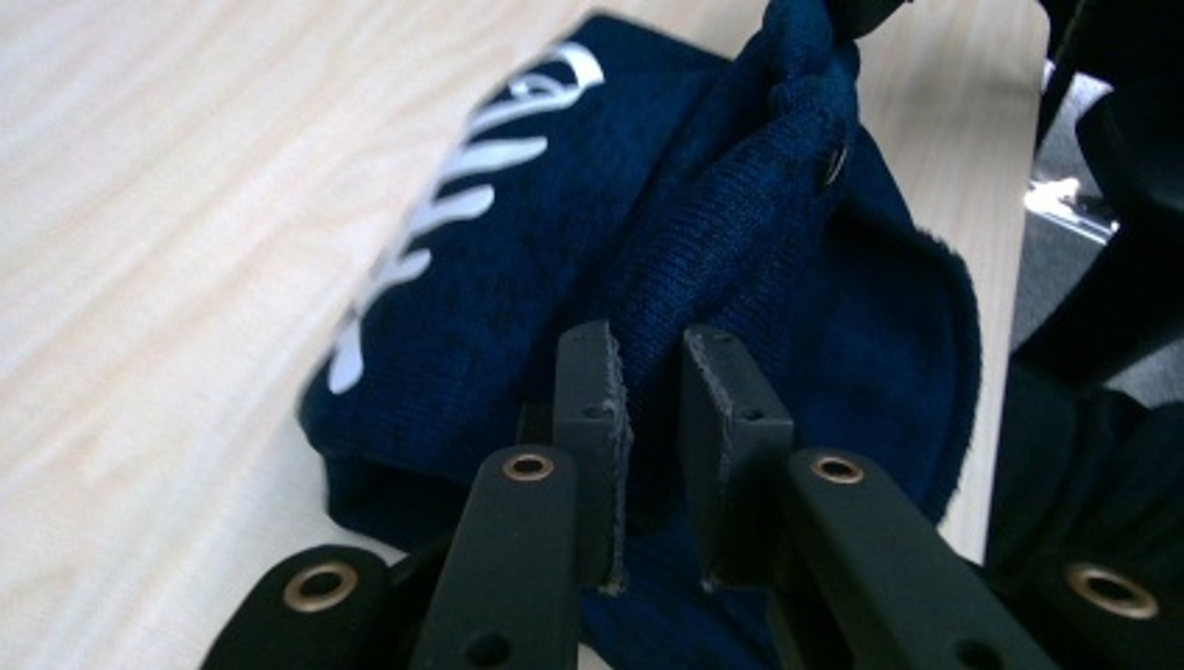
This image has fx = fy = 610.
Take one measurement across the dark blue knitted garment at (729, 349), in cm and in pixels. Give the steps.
Real size ~ 18.0 cm
Edge pixels: (441, 180), (954, 481)
Size in pixels = sqrt((954 - 441)**2 + (481 - 180)**2) = 595 px
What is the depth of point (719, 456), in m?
0.08
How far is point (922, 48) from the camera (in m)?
0.31
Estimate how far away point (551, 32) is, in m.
0.28
